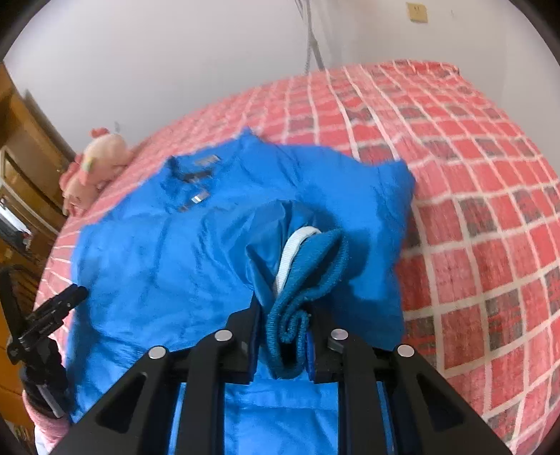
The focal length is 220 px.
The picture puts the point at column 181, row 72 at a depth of 76.4 centimeters.
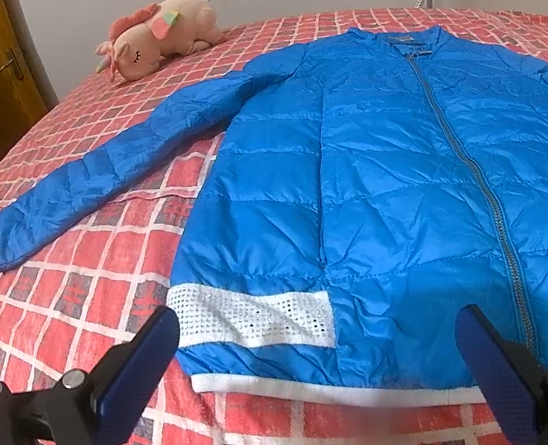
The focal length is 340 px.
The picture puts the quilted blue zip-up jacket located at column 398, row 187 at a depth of 23.2 centimeters.
